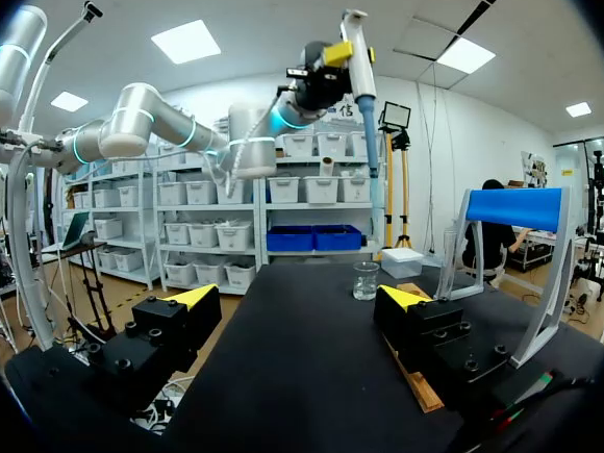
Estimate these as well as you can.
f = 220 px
From this vantage point, how far off is pixel (201, 98)? Report lengths in meters. Digits only. Answer: 2.33
Say the depth of pixel (335, 129). Report lengths in meters. Digits only. Answer: 2.35
Looking at this photo, what's the depth of pixel (252, 242)? Report lengths in meters. Digits only. Answer: 2.13
Is it pixel (371, 243) or pixel (293, 278) that's farther from the camera? Answer: pixel (371, 243)
Camera-to-pixel (441, 101) range? Report lengths in meters. Digits only. Answer: 2.28
distance pixel (252, 242) and pixel (335, 129)
Report lengths in meters. Digits only. Answer: 1.57
